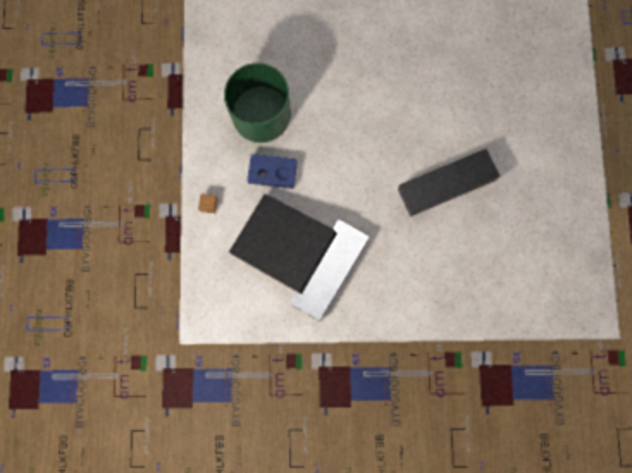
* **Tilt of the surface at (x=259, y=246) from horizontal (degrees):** 13 deg
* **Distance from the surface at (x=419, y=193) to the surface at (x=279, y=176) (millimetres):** 186 mm
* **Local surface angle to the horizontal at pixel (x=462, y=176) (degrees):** 0 deg
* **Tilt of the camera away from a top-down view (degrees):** 10 deg
